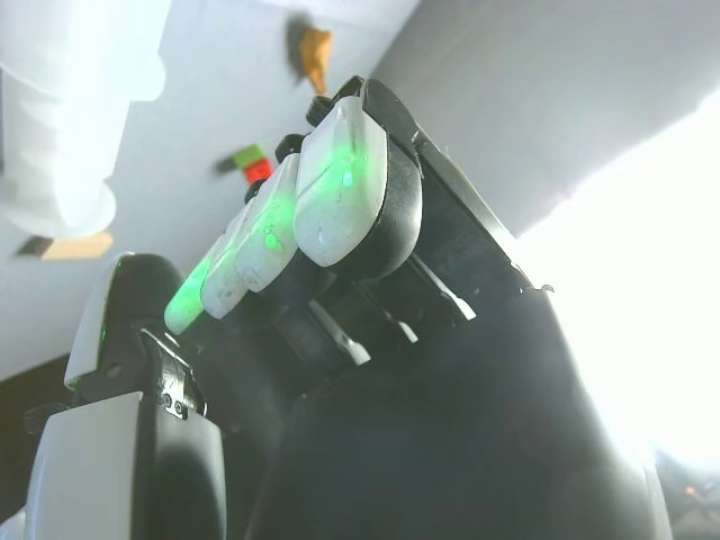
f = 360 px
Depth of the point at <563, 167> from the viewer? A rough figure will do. 51 centimetres
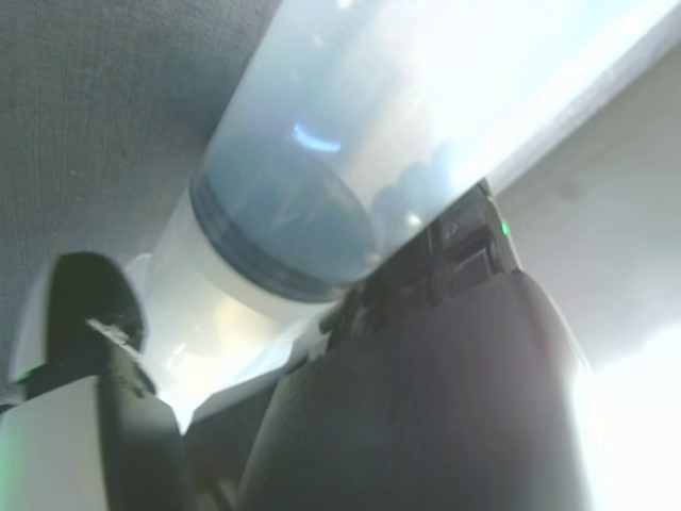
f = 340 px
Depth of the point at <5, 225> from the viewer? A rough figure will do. 11 centimetres
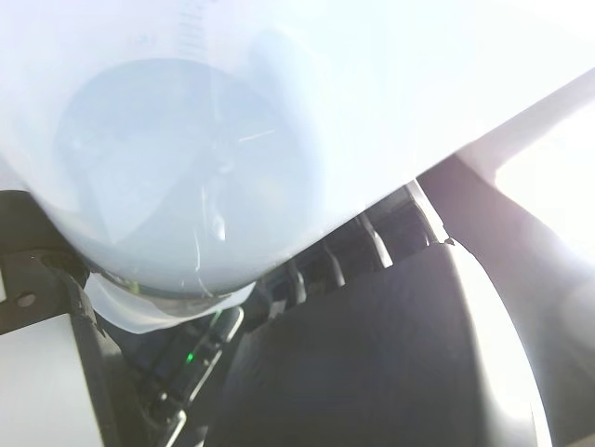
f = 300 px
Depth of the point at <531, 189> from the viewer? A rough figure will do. 42 centimetres
